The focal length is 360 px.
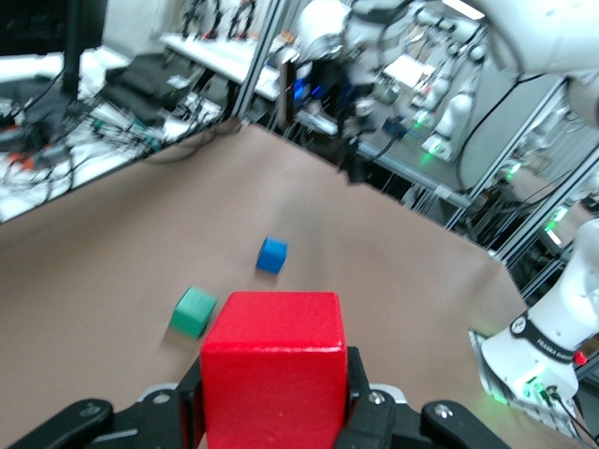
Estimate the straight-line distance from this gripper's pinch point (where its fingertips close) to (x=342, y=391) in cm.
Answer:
5.2

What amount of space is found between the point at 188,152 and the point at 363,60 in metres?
0.636

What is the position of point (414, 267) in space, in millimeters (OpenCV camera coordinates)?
(333, 114, 1081)

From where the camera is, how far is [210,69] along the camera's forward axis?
7.028ft

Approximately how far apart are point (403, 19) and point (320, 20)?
0.453 feet

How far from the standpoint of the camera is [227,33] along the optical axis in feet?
8.788

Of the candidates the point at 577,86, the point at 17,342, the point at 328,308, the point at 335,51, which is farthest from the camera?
the point at 577,86

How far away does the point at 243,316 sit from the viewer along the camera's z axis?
13.8 cm

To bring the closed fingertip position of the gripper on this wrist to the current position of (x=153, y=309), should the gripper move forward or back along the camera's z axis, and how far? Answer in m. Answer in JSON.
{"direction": "forward", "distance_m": 0.413}

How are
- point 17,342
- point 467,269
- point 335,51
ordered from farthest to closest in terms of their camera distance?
point 467,269 > point 335,51 > point 17,342

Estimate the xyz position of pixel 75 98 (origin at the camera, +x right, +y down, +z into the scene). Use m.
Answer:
(-0.591, -0.339, 0.935)

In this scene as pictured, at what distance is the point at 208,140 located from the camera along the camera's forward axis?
1.176m

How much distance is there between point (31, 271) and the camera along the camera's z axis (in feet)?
1.766

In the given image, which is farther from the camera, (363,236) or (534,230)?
(534,230)

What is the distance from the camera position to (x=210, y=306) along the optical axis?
1.859 ft

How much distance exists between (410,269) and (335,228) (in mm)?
250

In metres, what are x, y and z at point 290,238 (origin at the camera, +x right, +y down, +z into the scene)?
(-0.030, 0.024, 0.920)

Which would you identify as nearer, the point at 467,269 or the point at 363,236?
the point at 363,236

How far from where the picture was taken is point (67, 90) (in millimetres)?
917

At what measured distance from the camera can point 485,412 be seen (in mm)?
712

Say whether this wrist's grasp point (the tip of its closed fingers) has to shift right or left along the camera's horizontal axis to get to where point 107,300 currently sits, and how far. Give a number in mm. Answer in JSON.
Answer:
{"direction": "left", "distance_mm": 290}

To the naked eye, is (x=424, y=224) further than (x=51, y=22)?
Yes

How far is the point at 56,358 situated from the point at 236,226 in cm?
46.1

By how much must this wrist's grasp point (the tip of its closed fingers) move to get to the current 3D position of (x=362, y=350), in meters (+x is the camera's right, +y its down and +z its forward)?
(0.128, 0.175, 0.542)

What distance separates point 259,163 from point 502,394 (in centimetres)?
92.0

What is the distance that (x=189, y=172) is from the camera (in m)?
0.961

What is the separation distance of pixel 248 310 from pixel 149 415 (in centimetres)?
5.0
